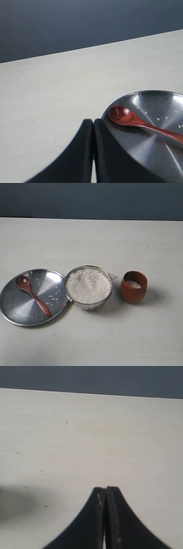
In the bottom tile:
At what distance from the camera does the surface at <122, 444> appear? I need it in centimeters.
Approx. 46.0cm
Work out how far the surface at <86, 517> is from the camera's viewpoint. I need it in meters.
Approx. 0.087m
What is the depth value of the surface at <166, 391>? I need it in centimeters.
Approx. 93.0cm
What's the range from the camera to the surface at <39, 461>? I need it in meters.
Approx. 0.413m
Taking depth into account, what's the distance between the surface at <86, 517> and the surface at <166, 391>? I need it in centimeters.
Approx. 95.2cm
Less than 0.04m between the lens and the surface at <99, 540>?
No
